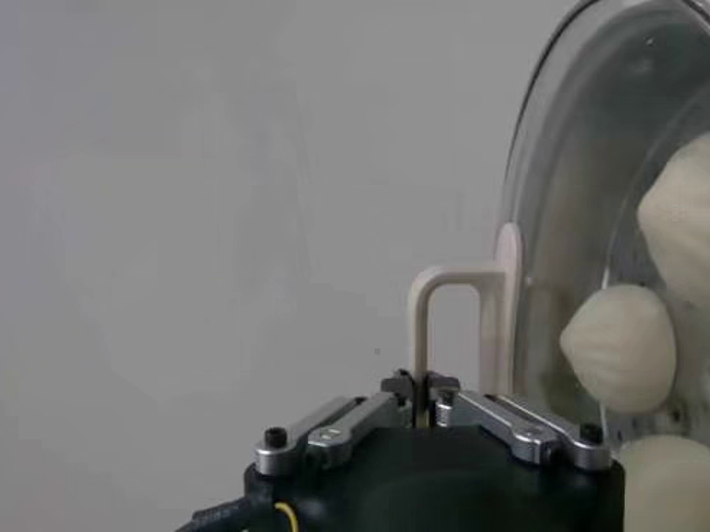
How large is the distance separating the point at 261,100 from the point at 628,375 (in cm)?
43.5

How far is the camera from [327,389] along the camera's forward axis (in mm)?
533

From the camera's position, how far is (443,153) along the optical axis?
0.508 m

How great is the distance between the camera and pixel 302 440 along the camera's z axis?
0.162 metres

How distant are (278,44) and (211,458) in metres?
0.463

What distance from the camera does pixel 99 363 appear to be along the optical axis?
0.557 meters

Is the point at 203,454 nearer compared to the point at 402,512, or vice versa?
the point at 402,512

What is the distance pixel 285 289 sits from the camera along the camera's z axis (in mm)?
526

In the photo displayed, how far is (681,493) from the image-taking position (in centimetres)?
19.7

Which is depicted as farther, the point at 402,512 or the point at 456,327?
the point at 456,327

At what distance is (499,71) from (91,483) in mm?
656

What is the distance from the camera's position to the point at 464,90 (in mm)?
503

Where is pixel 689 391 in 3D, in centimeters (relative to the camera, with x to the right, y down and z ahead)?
(17.7, 6.6, 23.6)

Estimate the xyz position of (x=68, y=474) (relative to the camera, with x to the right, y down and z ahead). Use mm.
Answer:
(-331, 242, 573)

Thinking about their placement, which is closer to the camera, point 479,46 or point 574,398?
point 574,398

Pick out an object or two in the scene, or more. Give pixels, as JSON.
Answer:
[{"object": "glass cover", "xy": [577, 174]}]

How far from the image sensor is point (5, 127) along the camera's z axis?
0.541 m

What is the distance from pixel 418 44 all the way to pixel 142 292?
40.5cm
